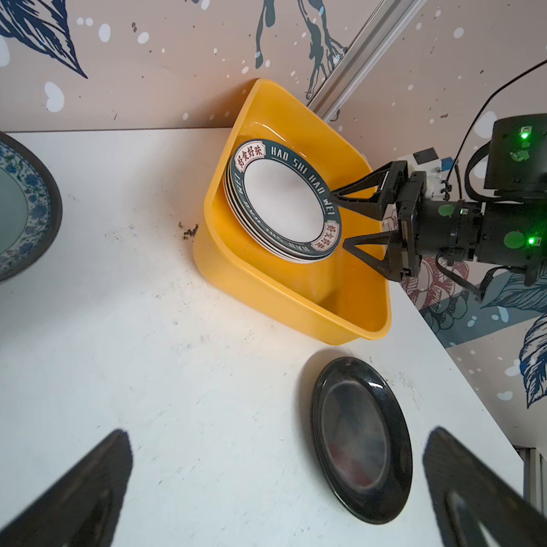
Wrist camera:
(1) Does moving the black plate at pixel (358, 424) to the image centre require decreasing its x-coordinate?
Solution: yes
(2) If the goal is to get the black plate at pixel (358, 424) nearer the photo's vertical midline, should I tap its left or right side?
Solution: right
